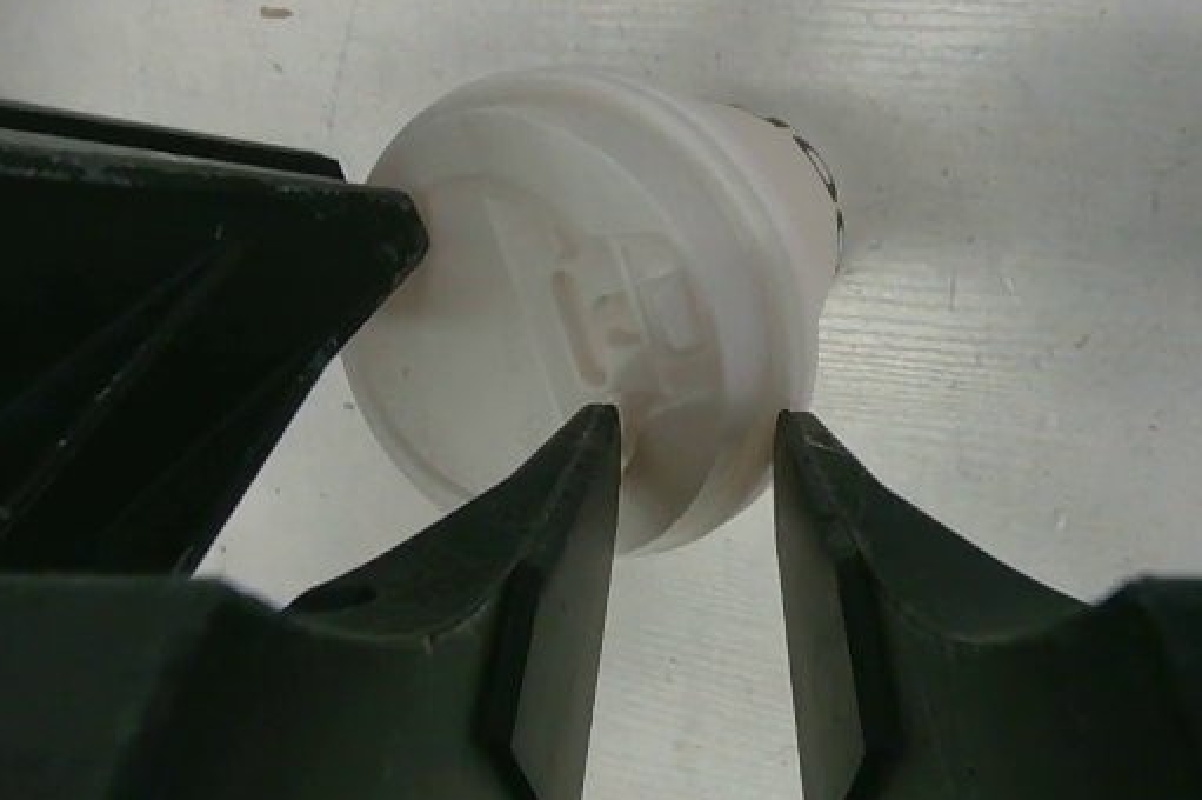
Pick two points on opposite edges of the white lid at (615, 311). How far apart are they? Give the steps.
True size ≈ 6.8 cm
Edges: (422, 264), (813, 360)
Apparent size = √((813 - 422)² + (360 - 264)²) = 403 px
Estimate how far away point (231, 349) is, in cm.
12.6
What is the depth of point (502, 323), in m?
0.15
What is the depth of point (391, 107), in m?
0.29
